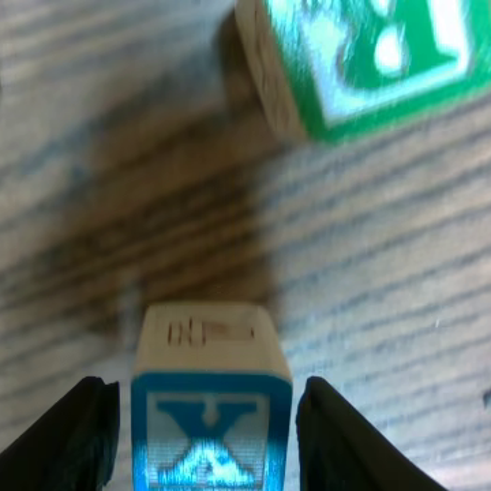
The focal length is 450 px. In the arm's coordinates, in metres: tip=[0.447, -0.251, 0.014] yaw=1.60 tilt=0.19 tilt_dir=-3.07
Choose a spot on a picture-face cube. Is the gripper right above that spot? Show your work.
Picture-face cube: pixel (362, 62)
Spot straight below the gripper: (187, 403)
Offset right in the image ~ 0.024 m
Offset up in the image ~ 0.066 m
Image right, in the arm's axes = (cos(yaw), sin(yaw)) = (cos(1.60), sin(1.60)) = (-0.029, 1.000)
Image up, in the arm's axes = (-sin(yaw), cos(yaw)) = (-1.000, -0.029)
Move = offset right * image right + offset up * image up = 0.024 * (-0.029, 1.000) + 0.066 * (-1.000, -0.029) = (-0.067, 0.022) m
Target = tip + move = (0.447, -0.251) + (-0.067, 0.022) = (0.380, -0.229) m
Distance to move = sqrt((-0.067)**2 + 0.022**2) = 0.071 m
Lined up (within 0.02 m)? 0.071 >= 0.02, so no
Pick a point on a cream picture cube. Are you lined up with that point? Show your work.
Cream picture cube: pixel (210, 389)
Spot straight below the gripper: (187, 403)
Offset right in the image ~ 0.003 m
Offset up in the image ~ 0.011 m
Image right, in the arm's axes = (cos(yaw), sin(yaw)) = (cos(1.60), sin(1.60)) = (-0.029, 1.000)
Image up, in the arm's axes = (-sin(yaw), cos(yaw)) = (-1.000, -0.029)
Move = offset right * image right + offset up * image up = 0.003 * (-0.029, 1.000) + 0.011 * (-1.000, -0.029) = (-0.011, 0.003) m
Target = tip + move = (0.447, -0.251) + (-0.011, 0.003) = (0.436, -0.248) m
Distance to move = sqrt((-0.011)**2 + 0.003**2) = 0.011 m
Lined up (within 0.02 m)? 0.011 < 0.02, so yes
